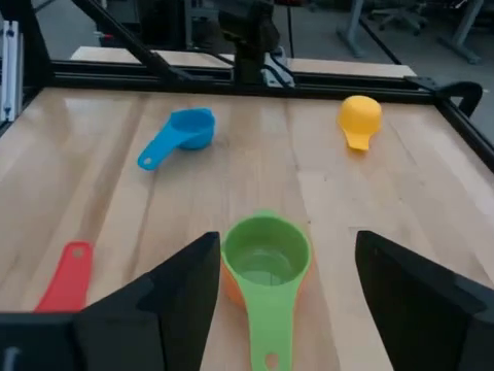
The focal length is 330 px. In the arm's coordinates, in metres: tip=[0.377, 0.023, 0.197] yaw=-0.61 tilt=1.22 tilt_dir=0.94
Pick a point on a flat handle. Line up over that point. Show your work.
Flat handle: pixel (263, 325)
Where the gripper would land: below the image
Offset right in the image: about 0.005 m
Offset up in the image: about 0.049 m
Image right, in the arm's axes = (cos(yaw), sin(yaw)) = (cos(-0.61), sin(-0.61)) = (0.820, -0.573)
Image up, in the arm's axes = (-sin(yaw), cos(yaw)) = (0.573, 0.820)
Move = offset right * image right + offset up * image up = 0.005 * (0.820, -0.573) + 0.049 * (0.573, 0.820) = (0.032, 0.037) m
Target = tip + move = (0.377, 0.023) + (0.032, 0.037) = (0.409, 0.060) m
Distance to move = sqrt(0.032^2 + 0.037^2) = 0.049 m
Lined up to begin with (within 0.02 m)? 0.049 >= 0.02, so no
